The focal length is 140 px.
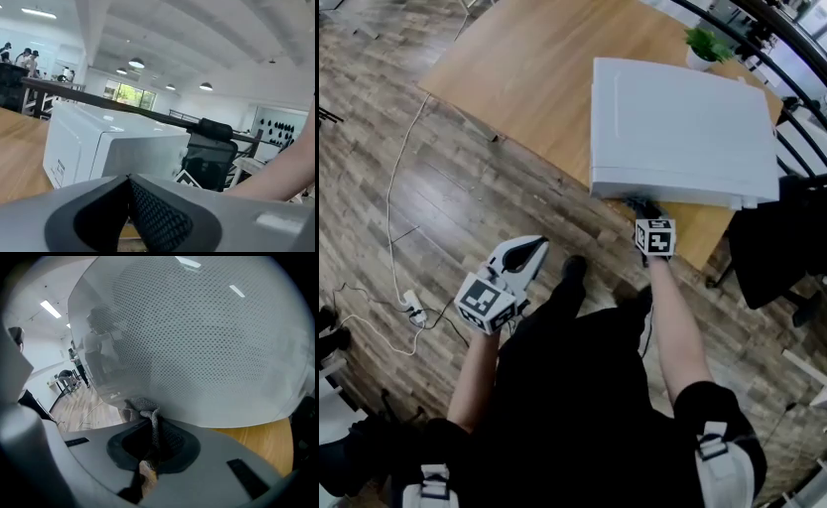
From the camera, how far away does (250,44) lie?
3840mm

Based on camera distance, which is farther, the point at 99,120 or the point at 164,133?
the point at 164,133

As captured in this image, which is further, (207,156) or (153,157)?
(207,156)

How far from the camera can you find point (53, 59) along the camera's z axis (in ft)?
13.030

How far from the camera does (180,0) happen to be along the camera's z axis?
2.750 meters

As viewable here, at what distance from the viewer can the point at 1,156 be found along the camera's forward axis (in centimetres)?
34.3

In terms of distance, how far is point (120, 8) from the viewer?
10.975ft

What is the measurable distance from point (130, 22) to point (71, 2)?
2.011 m

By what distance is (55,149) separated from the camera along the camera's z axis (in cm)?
35.1

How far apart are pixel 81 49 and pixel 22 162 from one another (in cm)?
553.8

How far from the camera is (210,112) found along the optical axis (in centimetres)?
593.5

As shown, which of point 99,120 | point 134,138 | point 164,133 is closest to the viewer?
point 134,138

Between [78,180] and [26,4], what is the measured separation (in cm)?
631.9

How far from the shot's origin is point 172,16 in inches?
134.19

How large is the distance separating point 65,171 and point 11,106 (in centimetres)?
112.6

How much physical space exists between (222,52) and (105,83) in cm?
476.3

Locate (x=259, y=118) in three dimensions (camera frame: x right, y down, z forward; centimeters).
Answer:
(414.4, -17.0, 544.3)

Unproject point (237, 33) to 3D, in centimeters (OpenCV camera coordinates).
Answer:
(243.7, -255.0, 354.7)

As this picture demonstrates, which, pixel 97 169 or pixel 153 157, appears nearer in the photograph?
pixel 97 169

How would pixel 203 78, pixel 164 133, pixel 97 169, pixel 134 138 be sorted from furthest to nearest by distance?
pixel 203 78 > pixel 164 133 > pixel 134 138 > pixel 97 169

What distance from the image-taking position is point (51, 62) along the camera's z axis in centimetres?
394.6

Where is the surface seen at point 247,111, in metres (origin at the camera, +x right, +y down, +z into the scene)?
(3.581, -0.487, 5.447)

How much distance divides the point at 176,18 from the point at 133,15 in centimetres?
138.3
